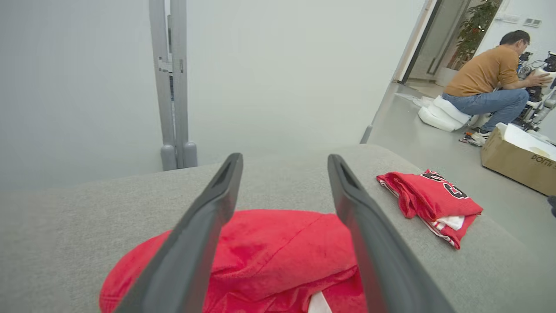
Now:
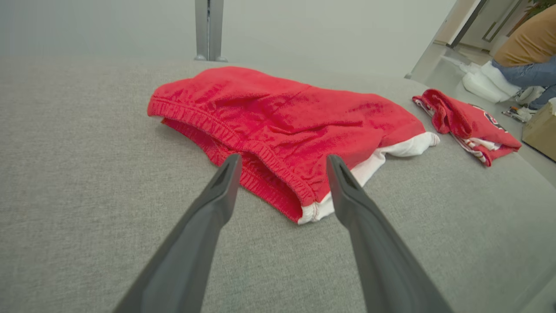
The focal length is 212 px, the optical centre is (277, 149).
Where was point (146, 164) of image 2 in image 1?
out of view
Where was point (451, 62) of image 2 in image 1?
[405, 98]
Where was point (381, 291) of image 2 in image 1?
on the gripper
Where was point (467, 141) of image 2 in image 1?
[434, 224]
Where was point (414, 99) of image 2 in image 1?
[378, 179]
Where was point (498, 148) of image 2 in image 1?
[462, 221]
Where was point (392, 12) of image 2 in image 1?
[345, 80]
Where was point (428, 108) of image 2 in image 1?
[392, 189]
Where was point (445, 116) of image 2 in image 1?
[409, 201]
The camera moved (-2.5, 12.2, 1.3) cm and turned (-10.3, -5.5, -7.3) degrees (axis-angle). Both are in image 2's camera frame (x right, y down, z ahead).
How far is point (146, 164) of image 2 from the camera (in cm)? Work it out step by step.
Match in image 1: out of view, so can't triangulate
Depth ≈ 19.8 cm
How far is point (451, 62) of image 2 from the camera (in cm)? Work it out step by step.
Match in image 1: (405, 98)
Lens distortion: too large to triangulate
Depth ≈ 264.8 cm
